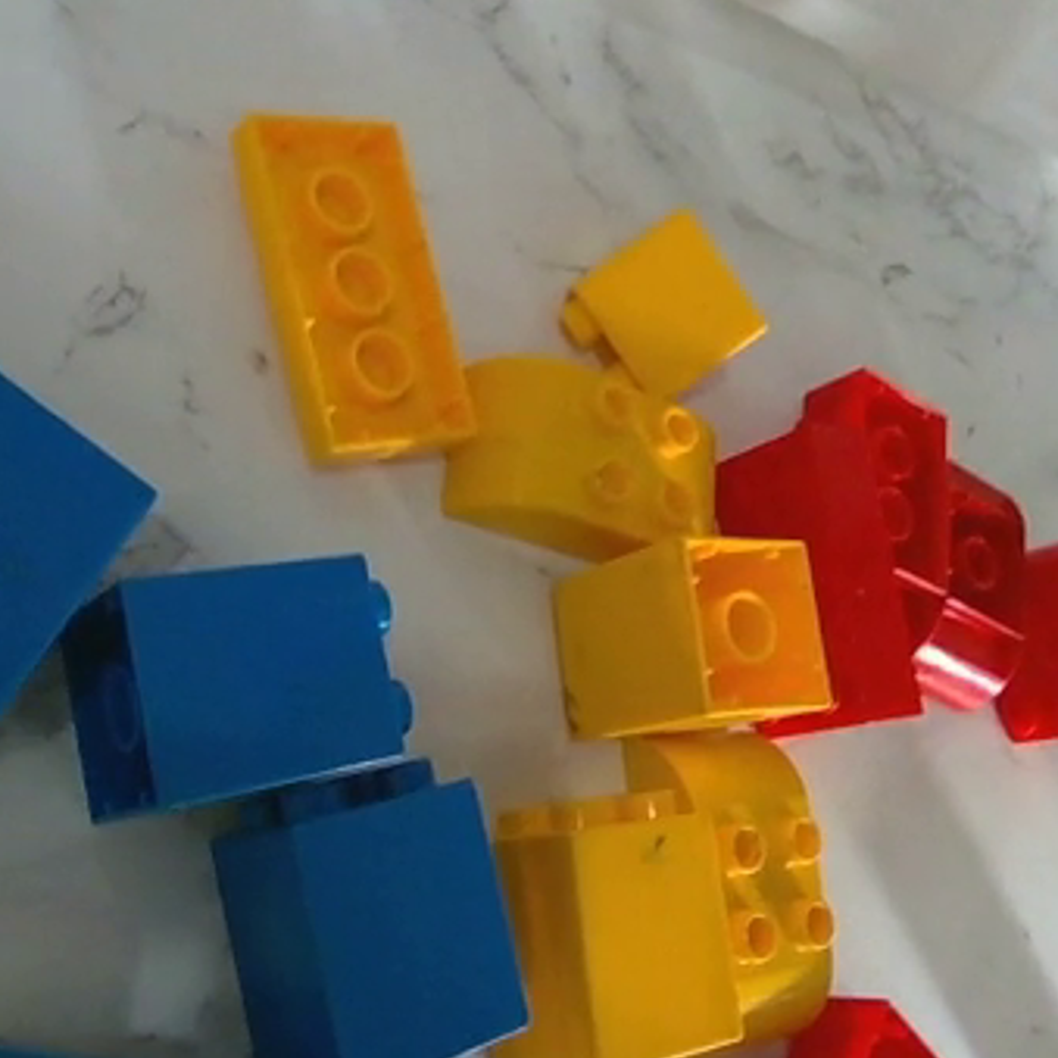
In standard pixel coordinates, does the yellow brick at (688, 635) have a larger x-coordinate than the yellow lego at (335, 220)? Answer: yes
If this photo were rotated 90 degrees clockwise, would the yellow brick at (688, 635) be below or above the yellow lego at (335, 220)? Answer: below
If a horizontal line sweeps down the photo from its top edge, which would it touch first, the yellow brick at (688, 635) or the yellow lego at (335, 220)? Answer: the yellow lego
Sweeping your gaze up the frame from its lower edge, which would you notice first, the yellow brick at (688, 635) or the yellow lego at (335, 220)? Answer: the yellow brick
